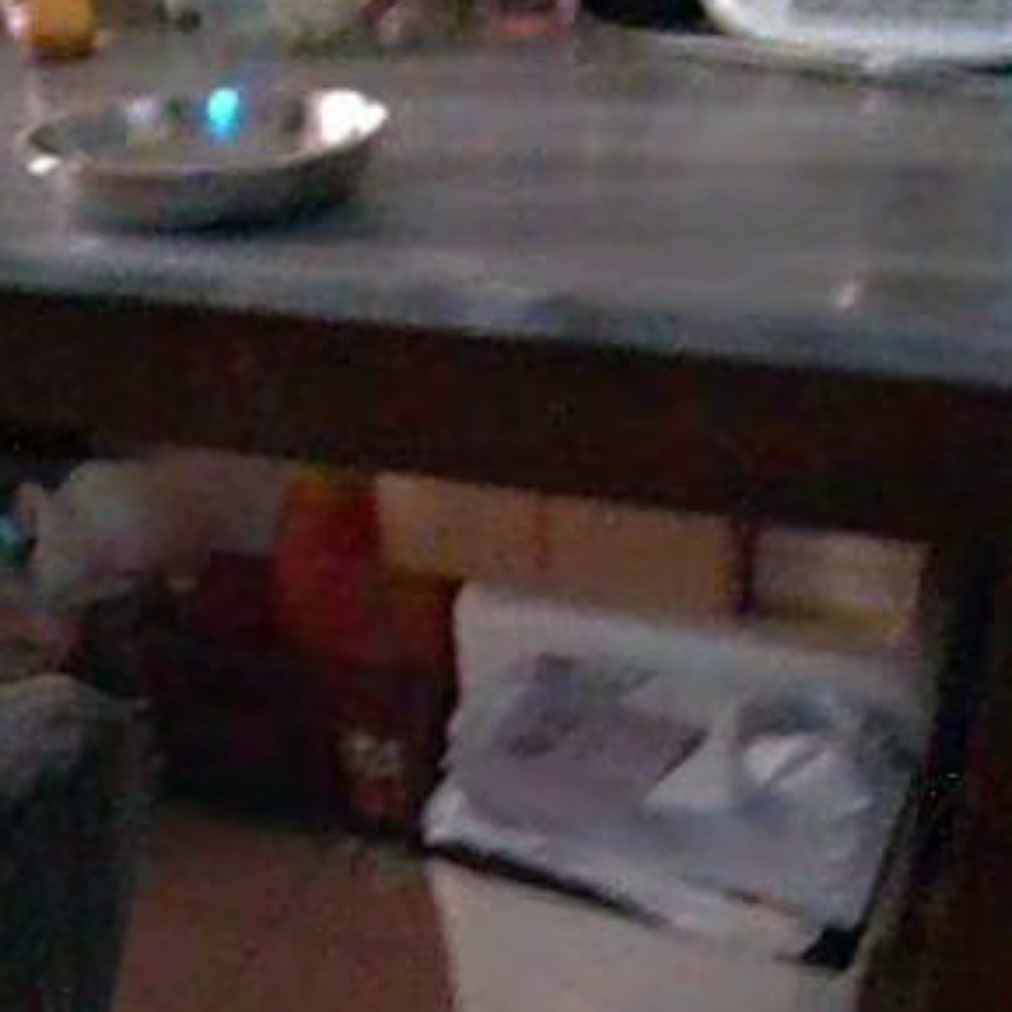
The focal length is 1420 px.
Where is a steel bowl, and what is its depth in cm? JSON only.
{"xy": [215, 138], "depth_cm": 62.3}
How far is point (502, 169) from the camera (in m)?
0.629
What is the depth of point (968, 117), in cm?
70.1
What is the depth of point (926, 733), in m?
1.022
